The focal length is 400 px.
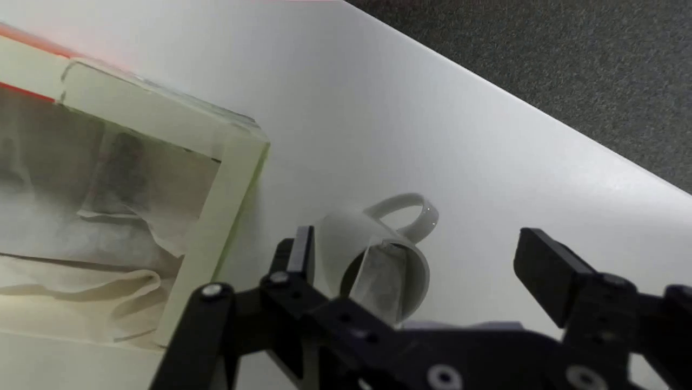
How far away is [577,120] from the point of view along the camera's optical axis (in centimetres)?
168.5

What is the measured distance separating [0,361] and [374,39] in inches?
12.41

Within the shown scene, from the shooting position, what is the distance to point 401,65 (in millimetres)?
342

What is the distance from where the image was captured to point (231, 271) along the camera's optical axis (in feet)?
1.141

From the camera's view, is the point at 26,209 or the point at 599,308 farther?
the point at 26,209

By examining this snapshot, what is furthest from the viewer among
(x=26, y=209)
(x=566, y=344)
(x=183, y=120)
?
(x=26, y=209)

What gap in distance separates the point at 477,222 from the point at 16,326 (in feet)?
1.220

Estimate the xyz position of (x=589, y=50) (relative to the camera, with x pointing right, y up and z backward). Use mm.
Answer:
(974, 590, -1601)

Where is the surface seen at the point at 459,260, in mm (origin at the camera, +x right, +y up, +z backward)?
(119, -67, -422)

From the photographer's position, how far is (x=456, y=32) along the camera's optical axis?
1.407 meters

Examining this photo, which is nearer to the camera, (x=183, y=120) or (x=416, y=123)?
(x=183, y=120)

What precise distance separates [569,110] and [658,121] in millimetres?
537

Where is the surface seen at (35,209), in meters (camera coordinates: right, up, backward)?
(-0.180, -0.007, -0.230)

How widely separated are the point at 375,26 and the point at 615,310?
0.287 meters

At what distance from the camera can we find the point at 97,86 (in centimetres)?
17.1

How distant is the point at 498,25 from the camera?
1.448m

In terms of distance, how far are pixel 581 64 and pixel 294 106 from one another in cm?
168.7

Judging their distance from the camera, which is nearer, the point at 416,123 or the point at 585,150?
the point at 416,123

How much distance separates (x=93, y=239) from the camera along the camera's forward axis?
24.4 centimetres

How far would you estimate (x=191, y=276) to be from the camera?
0.209 m

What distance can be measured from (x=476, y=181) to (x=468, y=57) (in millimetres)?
1202

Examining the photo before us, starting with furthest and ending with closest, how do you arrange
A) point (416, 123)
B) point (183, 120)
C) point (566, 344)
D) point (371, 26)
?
point (416, 123), point (371, 26), point (183, 120), point (566, 344)

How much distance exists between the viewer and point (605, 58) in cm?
163.6
